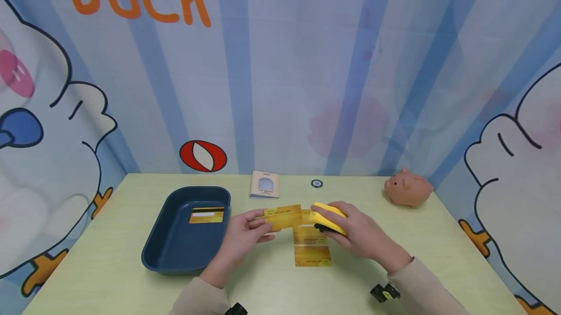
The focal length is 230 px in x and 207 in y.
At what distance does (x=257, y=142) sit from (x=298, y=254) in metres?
0.352

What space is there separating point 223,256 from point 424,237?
514 mm

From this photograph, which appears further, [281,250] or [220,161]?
[220,161]

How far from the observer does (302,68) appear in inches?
20.83

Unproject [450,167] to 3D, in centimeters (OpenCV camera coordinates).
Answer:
(50.2, 3.2, 67.3)

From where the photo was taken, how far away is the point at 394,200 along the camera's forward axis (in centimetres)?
67.9

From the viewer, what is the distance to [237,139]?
2.172 ft

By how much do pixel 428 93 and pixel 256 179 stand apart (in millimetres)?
547

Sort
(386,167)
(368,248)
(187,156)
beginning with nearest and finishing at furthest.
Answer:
1. (368,248)
2. (187,156)
3. (386,167)

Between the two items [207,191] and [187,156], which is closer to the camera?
[207,191]

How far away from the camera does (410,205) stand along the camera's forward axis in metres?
0.672

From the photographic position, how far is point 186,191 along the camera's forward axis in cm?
61.5

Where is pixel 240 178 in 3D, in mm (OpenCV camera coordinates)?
(-131, 74, 732)

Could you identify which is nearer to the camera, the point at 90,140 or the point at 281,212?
the point at 281,212

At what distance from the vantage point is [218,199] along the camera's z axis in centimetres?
63.0

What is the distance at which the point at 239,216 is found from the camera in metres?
0.466

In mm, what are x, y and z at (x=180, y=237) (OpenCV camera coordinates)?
(-248, 219, 559)

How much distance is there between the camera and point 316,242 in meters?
0.577

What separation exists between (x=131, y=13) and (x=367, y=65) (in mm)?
510

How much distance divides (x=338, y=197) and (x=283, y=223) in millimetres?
262

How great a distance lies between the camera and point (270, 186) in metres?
0.705

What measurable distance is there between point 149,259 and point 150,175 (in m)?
0.314

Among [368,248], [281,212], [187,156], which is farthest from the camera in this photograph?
[187,156]
